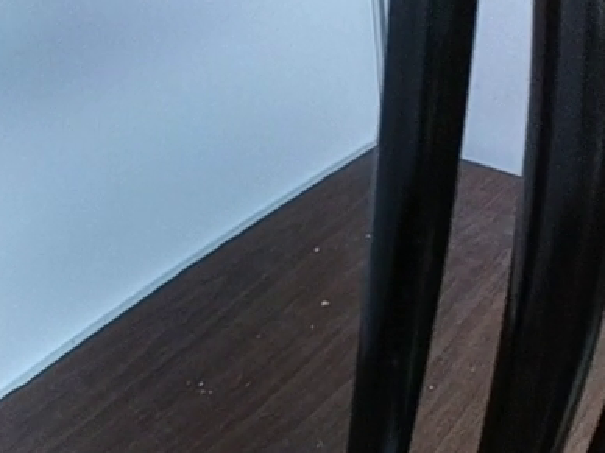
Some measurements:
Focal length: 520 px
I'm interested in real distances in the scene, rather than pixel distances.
> How distant is the spot at <56, 252> from the spot at <3, 445>? Answer in a sentence.
Between the spot at <3, 445> and the spot at <56, 252>, the distance is 188 millimeters.
> So how far away from us is the spot at <56, 252> in this picture? Answer in a sentence.
From the viewpoint of this photo, the spot at <56, 252> is 468 millimeters away.
> Please determine whether the spot at <250, 61> is closer to the camera than the spot at <134, 145>. Reply YES or NO.
NO
> Estimate how far from the lens the spot at <94, 92> is. Answer in a sentence.
The picture puts the spot at <94, 92> at a depth of 457 millimeters.
